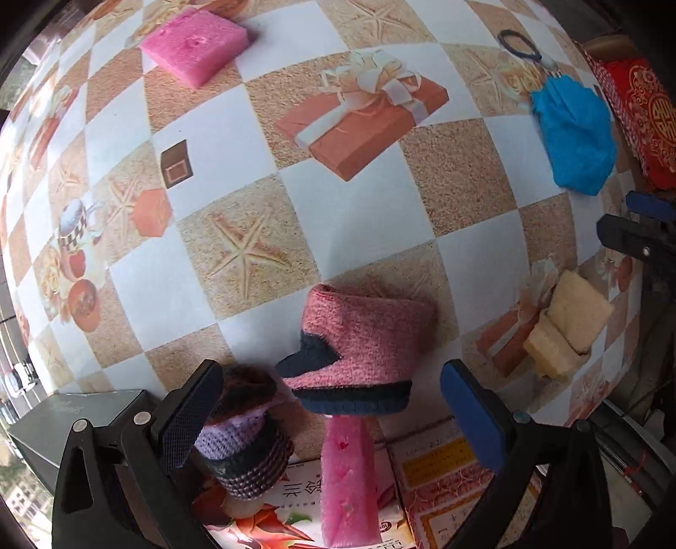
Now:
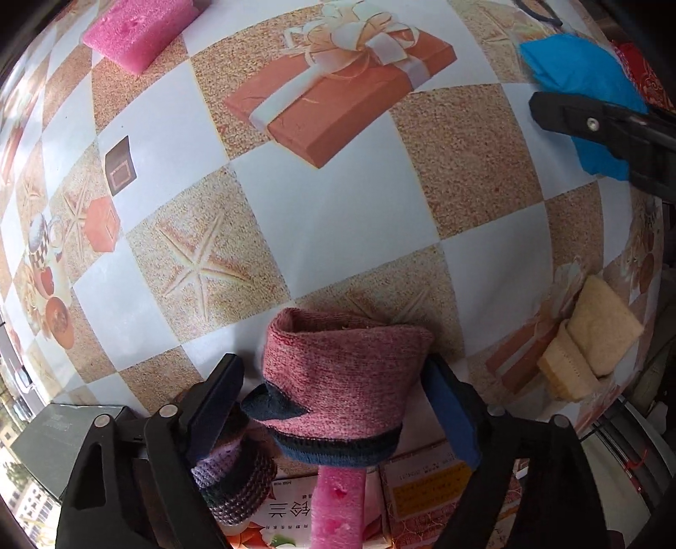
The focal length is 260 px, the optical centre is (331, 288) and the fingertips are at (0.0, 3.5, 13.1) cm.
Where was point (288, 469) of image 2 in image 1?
[302, 452]
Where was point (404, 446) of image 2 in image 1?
[411, 423]
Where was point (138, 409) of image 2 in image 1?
[158, 392]
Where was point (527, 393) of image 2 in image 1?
[519, 377]
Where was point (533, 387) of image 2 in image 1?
[523, 371]
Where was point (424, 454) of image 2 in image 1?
[429, 432]
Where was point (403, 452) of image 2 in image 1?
[409, 432]
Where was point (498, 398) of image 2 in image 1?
[491, 379]
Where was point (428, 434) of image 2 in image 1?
[433, 411]
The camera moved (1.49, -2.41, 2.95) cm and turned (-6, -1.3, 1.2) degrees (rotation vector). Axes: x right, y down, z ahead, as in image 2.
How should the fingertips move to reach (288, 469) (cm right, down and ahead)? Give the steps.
Match in image 1: (302, 452)
Lens distortion: too large to triangulate
Estimated depth ≈ 14.6 cm
Right of the camera ≈ -3.0 cm
Down from the camera ≈ 12.5 cm
Offset = (right, down, depth) − fingertips = (-3.0, 12.5, 14.6) − (0.0, 3.5, 13.1) = (-3.0, 9.0, 1.5) cm
Between the fingers? no
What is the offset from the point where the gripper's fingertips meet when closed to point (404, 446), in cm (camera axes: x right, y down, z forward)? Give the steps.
Match in image 1: (411, 423)
Lens distortion: too large to triangulate
Estimated depth ≈ 14.5 cm
Right of the camera ≈ 4.9 cm
Down from the camera ≈ 10.5 cm
Offset = (right, down, depth) − fingertips = (4.9, 10.5, 14.5) − (0.0, 3.5, 13.1) = (4.9, 7.0, 1.4) cm
Between the fingers? no
